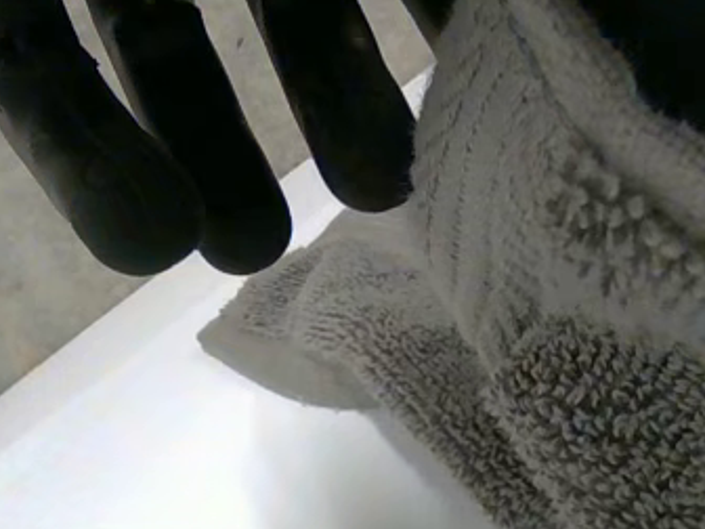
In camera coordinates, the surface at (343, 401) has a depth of 26.4cm.
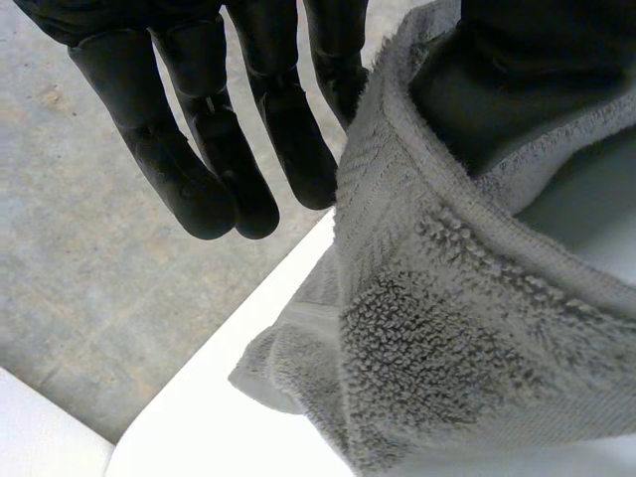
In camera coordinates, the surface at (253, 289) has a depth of 64.8cm.
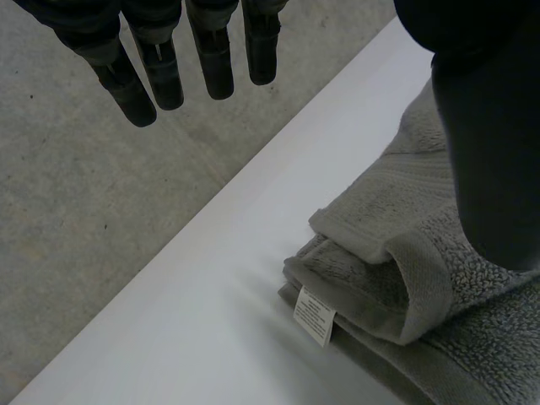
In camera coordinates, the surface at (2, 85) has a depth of 48.3cm.
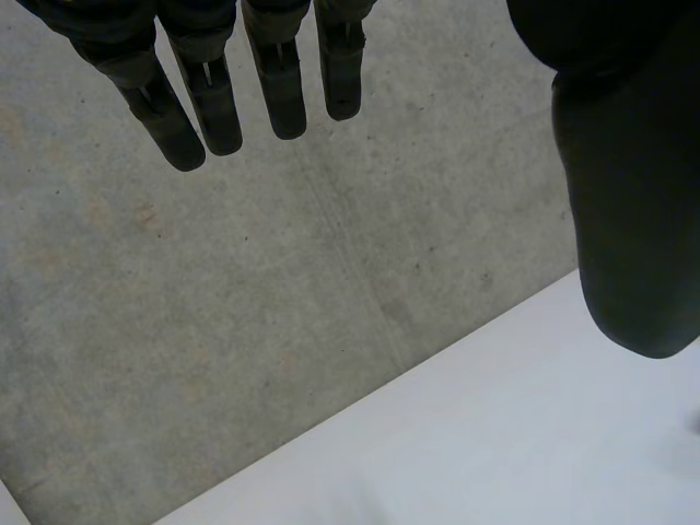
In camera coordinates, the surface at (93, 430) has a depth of 60.4cm.
